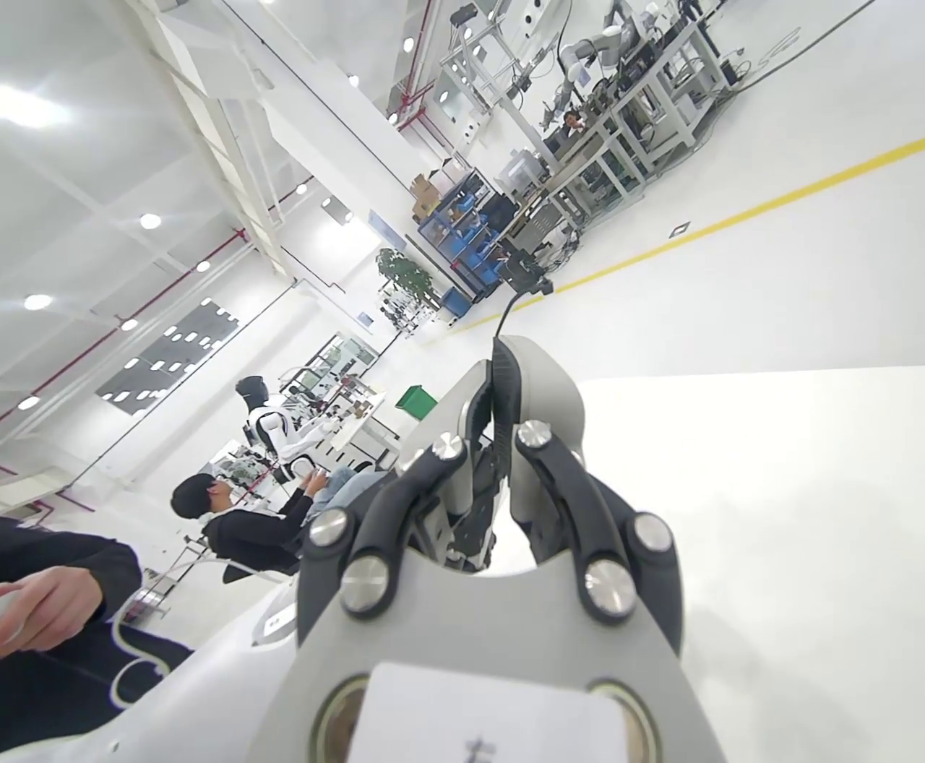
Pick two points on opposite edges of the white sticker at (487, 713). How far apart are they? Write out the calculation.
Real size ~ 3.7 cm
Endpoints: (360, 713), (621, 713)
Apparent size = 621 - 360 = 261 px
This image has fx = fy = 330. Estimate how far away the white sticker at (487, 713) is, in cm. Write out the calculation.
Distance from the camera = focal length * real size / apparent size = 330 * 3.7 / 261 = 4.7 cm
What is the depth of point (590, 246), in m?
3.448
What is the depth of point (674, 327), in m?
1.651
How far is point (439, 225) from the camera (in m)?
4.764
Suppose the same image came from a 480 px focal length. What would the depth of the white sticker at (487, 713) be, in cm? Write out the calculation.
Distance from the camera = focal length * real size / apparent size = 480 * 3.7 / 261 = 6.8 cm
